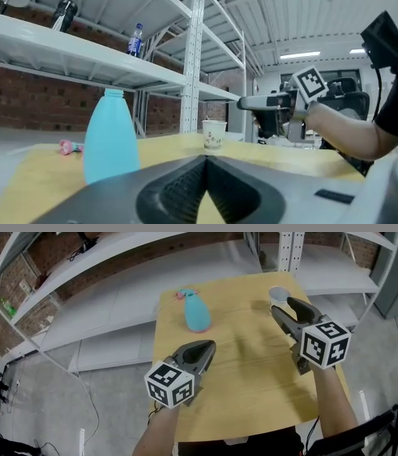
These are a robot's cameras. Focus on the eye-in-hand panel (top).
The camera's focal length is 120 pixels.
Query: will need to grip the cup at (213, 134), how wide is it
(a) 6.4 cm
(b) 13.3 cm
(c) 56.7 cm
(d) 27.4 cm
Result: a
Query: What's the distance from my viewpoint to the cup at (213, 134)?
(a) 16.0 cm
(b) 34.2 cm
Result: b
